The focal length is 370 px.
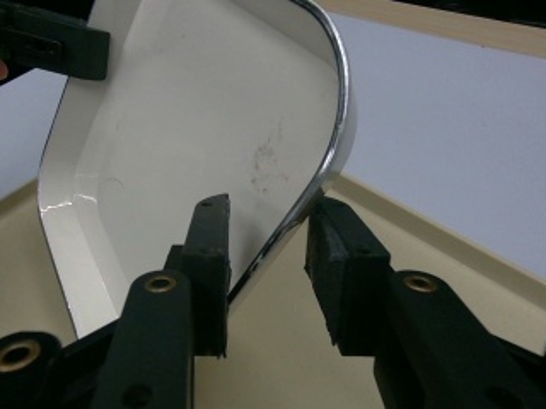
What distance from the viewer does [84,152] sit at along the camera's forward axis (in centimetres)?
19.8

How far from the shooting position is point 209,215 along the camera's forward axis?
0.299 ft

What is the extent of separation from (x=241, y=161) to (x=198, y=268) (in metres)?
0.056

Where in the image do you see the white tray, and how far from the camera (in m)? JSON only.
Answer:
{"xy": [202, 109], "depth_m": 0.145}

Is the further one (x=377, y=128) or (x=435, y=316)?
(x=377, y=128)

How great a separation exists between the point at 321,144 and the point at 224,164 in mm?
45

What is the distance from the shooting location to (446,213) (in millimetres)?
241

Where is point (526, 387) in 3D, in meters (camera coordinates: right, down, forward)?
(0.032, 0.023, 0.050)

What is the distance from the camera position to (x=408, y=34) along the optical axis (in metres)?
0.393

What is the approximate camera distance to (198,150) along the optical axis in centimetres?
14.4

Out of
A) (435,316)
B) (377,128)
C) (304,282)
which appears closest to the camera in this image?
(435,316)

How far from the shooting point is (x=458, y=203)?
246mm

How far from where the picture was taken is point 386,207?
0.234m

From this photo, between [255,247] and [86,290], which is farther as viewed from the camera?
[86,290]

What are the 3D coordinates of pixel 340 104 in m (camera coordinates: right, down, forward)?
(0.015, -0.022, 0.083)

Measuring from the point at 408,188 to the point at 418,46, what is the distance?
193 millimetres

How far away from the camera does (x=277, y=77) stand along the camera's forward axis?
0.373ft

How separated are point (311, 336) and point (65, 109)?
0.177 m
